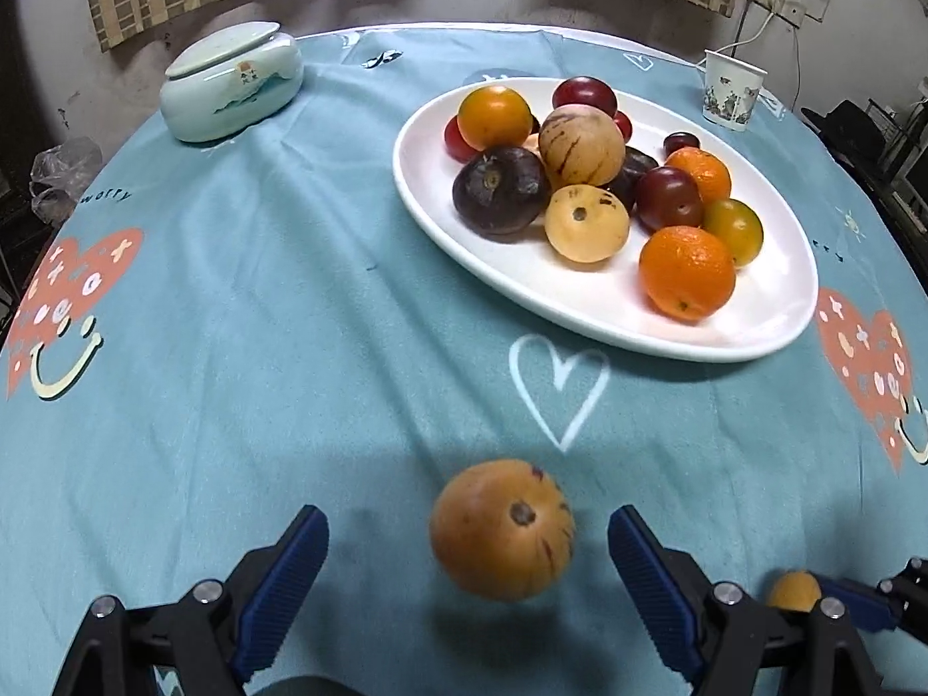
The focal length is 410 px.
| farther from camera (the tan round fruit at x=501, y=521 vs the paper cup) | The paper cup |
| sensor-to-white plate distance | 17.1 cm |
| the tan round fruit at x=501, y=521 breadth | 4.1 cm |
